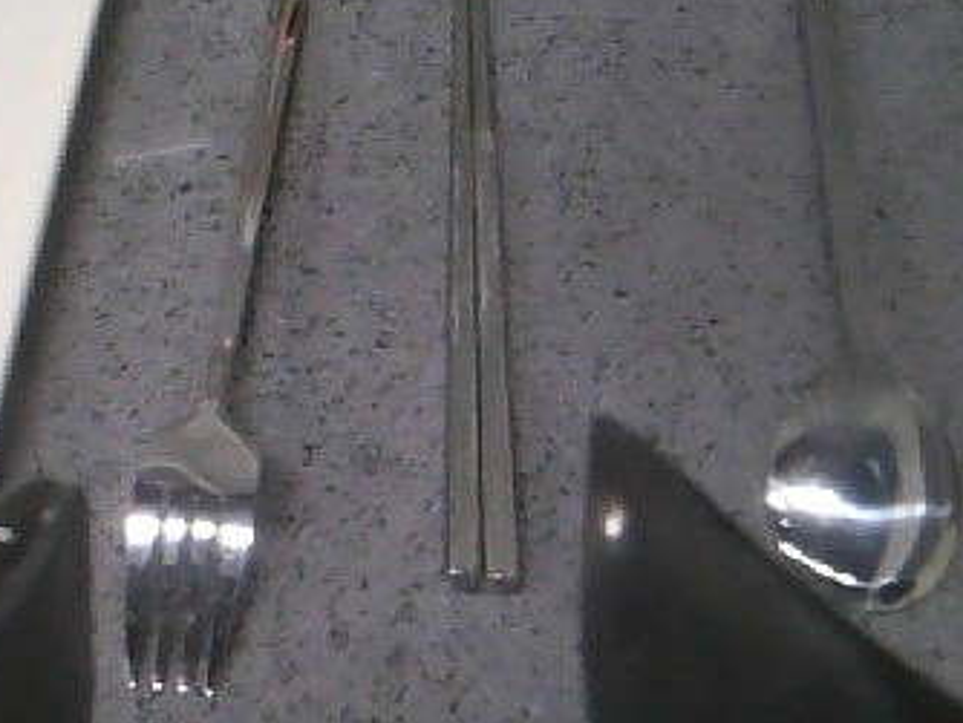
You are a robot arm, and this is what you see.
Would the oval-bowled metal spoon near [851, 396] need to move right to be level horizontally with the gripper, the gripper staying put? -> nope
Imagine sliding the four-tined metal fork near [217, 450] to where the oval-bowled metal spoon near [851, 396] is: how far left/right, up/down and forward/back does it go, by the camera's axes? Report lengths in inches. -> right by 5.2 in; up by 0.4 in; forward by 0.5 in
